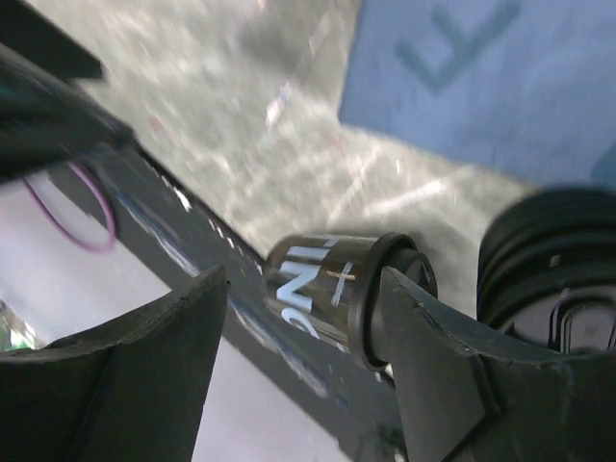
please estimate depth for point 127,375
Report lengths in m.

Approx. 0.074 meters.

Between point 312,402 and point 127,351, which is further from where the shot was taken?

Point 312,402.

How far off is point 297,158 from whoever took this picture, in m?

Approx. 0.285 meters.

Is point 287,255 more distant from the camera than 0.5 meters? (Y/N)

N.

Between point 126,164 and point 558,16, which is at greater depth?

Point 126,164.

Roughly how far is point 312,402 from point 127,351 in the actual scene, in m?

Approx. 0.356 meters.

